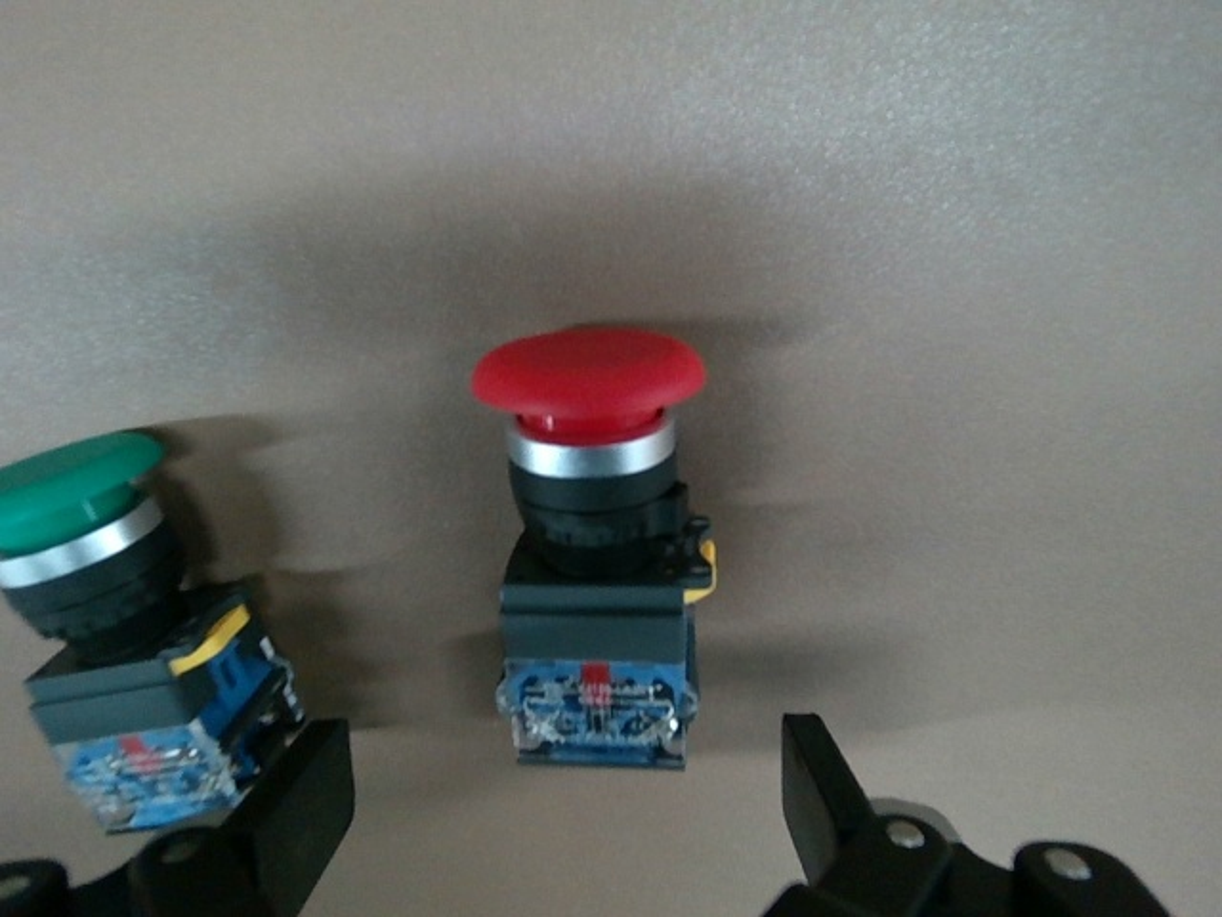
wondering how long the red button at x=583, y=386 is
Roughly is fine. 4 cm
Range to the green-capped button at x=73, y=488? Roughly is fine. 13 cm
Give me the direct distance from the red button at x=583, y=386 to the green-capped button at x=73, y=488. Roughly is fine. 10 cm
